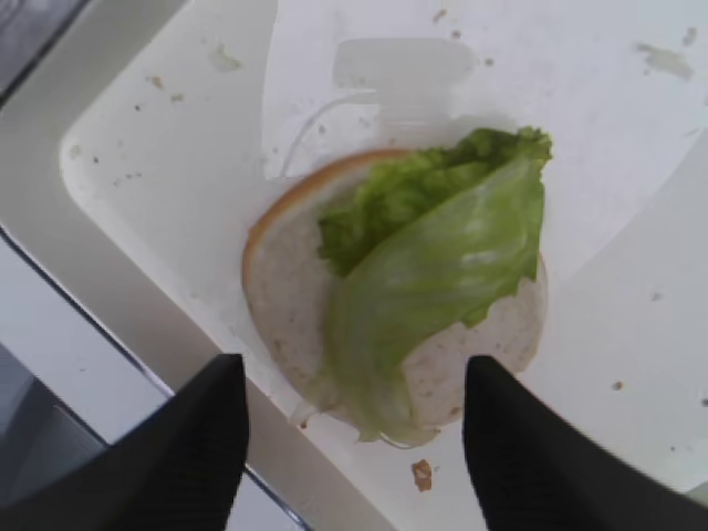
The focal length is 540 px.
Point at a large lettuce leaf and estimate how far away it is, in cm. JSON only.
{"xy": [404, 188], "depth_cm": 14.7}
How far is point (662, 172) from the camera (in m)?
0.16
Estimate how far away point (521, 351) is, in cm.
16.9
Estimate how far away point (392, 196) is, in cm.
14.8
